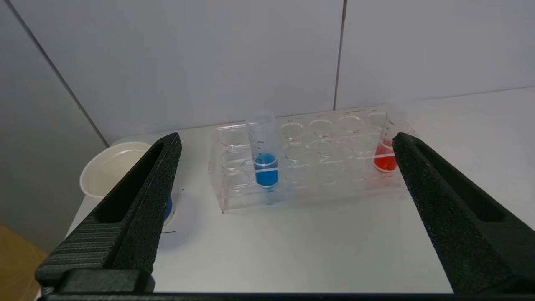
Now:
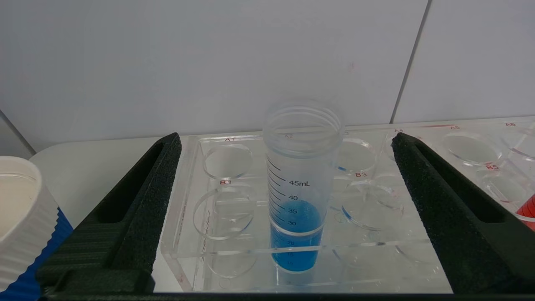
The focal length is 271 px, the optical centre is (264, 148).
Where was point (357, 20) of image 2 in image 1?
[301, 52]
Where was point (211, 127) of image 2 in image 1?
[219, 120]
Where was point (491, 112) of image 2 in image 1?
[398, 98]
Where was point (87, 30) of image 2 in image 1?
[143, 68]
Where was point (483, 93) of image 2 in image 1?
[390, 87]
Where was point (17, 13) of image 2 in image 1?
[106, 63]
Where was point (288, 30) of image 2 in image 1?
[261, 60]
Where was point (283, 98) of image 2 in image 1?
[262, 99]
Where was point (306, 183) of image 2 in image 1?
[263, 142]
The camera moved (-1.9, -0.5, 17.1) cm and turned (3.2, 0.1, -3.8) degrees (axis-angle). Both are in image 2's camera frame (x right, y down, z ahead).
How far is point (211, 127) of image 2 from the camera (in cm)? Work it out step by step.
Match in image 1: (219, 120)
Lens distortion: small
Without the rotation = (219, 120) rotated by (-3.2, -0.1, 3.8) degrees = (220, 132)
Parallax in x = 220 − 211 = 9 px, too small to triangulate
Depth by eye ≈ 30.0 cm
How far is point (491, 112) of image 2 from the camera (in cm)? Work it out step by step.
Match in image 1: (398, 98)
Lens distortion: small
Without the rotation = (398, 98) rotated by (-3.2, -0.1, 3.8) degrees = (399, 122)
Parallax in x = 399 − 491 = -92 px
Pixels from centre = 399 − 264 = 135 px
Depth = (focal length × move right − pixels from centre × move ahead) ÷ parallax = (271 × (-1.9) − 135 × 17.1) ÷ (-92) = (-514.9 − 2308.5) ÷ (-92) = -2823.4 ÷ (-92) = 30.7 cm
